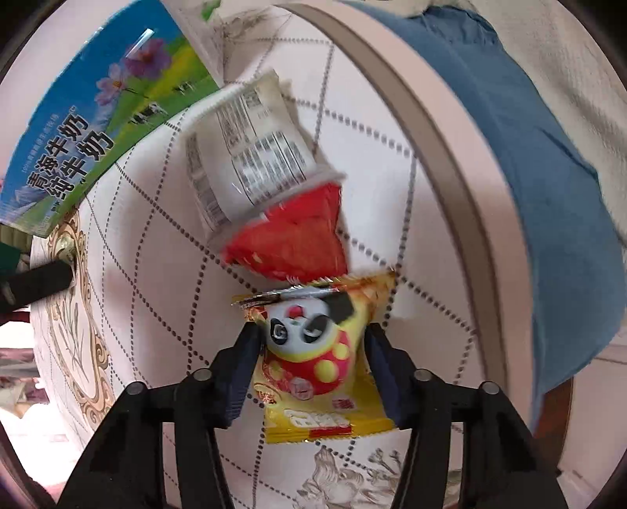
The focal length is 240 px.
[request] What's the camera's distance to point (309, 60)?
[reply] 10.7 centimetres.
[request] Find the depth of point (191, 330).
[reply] 11.2 centimetres.
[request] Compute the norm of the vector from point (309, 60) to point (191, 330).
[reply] 16.8 centimetres.
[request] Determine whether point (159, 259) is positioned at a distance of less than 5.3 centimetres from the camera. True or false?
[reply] False.
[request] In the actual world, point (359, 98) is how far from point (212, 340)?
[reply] 14.2 centimetres.
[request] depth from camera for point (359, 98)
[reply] 10.0 centimetres.
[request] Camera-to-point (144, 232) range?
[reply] 12.4 centimetres.
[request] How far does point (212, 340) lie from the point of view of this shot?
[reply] 10.9 centimetres.
